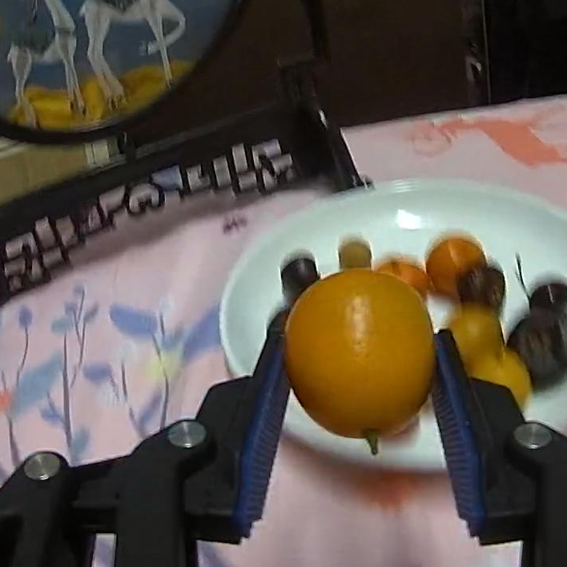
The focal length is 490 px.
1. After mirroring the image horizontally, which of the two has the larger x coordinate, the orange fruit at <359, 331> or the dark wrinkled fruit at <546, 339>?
The orange fruit
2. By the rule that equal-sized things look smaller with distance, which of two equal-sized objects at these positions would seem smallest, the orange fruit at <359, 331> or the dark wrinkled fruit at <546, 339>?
The dark wrinkled fruit
